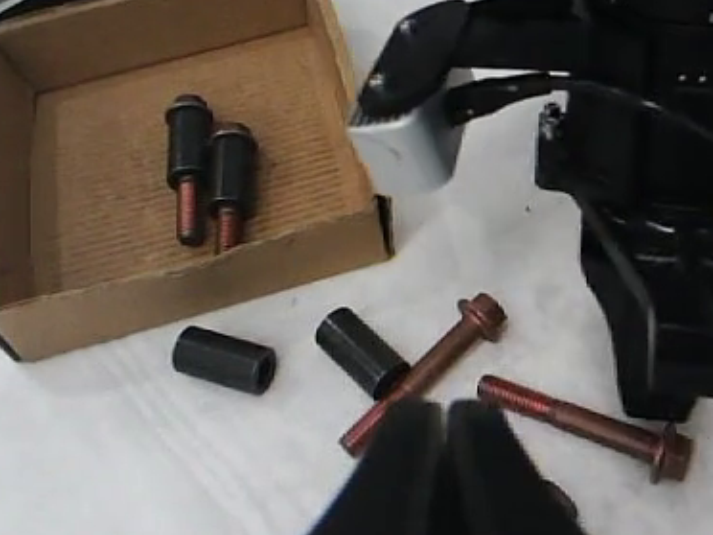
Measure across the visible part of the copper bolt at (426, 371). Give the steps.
Actual size ≈ 7.3 cm
Opposite edges: (347, 451), (495, 303)
Apparent size = √((495 - 347)² + (451 - 303)²) = 209 px
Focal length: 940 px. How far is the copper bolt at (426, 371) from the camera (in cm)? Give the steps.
Depth = focal length × actual size / apparent size = 940 × 7.3 / 209 = 32.8 cm
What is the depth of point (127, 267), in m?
0.380
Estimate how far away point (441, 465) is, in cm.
9.8
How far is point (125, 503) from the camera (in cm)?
32.3
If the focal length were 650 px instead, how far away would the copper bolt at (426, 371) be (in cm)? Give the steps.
Depth = focal length × actual size / apparent size = 650 × 7.3 / 209 = 22.7 cm
